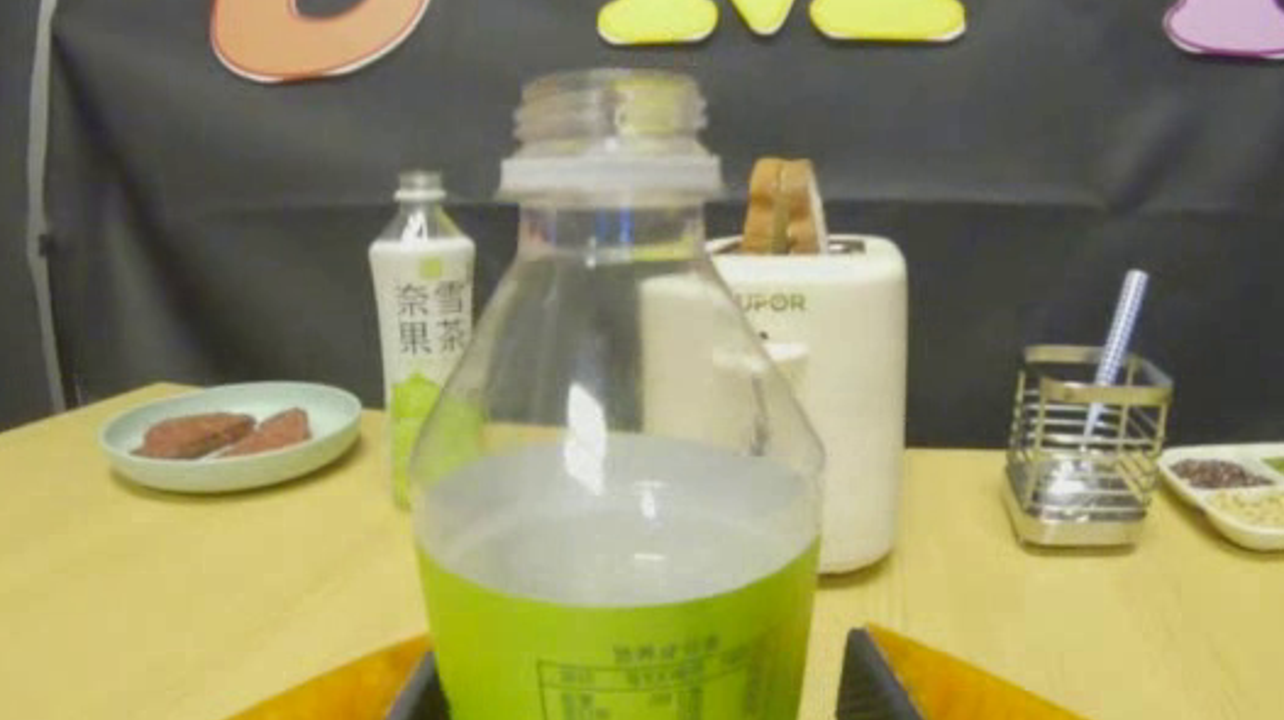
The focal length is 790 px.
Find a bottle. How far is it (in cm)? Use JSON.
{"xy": [618, 450], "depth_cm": 10.7}
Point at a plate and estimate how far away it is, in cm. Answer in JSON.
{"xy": [259, 396], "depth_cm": 59.3}
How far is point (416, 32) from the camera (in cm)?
67.7
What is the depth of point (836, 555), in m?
0.34
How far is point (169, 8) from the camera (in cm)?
71.6
